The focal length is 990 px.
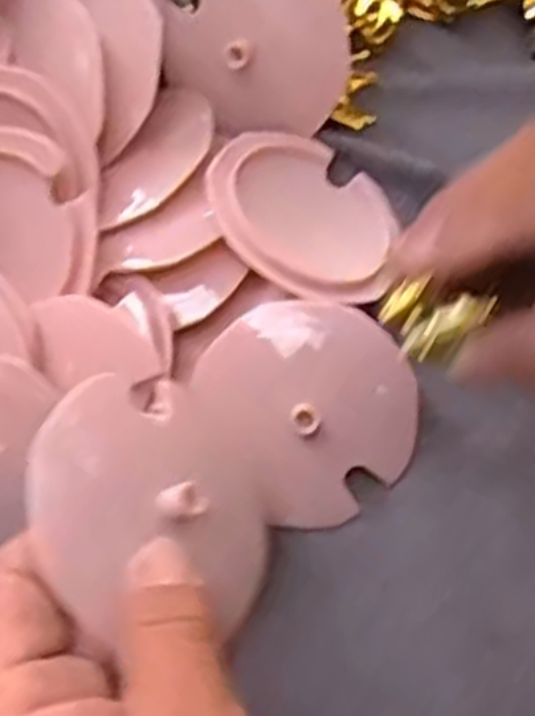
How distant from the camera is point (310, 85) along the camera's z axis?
383 mm

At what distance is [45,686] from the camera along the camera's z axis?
8.52 inches

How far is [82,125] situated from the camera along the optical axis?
1.149 ft

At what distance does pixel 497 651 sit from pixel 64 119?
0.772 feet

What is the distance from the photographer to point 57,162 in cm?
34.7

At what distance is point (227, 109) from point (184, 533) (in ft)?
0.628

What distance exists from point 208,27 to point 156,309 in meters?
0.115

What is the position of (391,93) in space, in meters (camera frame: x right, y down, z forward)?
(0.051, -0.109, 0.407)

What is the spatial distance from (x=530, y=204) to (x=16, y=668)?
0.508 ft

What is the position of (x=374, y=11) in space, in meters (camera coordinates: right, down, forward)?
(0.046, -0.148, 0.423)

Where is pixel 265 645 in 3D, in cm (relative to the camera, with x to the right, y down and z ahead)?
(0.0, 9.6, 33.1)

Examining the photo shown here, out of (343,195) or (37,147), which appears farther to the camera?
(343,195)

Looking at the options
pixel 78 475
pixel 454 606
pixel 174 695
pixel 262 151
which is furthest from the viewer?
pixel 262 151

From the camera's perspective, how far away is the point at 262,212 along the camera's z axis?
1.173 ft

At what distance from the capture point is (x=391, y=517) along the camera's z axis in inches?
13.51

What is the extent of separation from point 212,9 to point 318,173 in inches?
2.87

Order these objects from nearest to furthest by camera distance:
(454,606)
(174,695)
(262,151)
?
(174,695) → (454,606) → (262,151)

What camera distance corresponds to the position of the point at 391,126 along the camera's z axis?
40.3cm

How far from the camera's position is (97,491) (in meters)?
0.252

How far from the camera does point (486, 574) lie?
1.107 feet

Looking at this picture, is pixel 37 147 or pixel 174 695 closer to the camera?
pixel 174 695

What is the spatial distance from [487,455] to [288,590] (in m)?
0.084

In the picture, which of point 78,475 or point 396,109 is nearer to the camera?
point 78,475
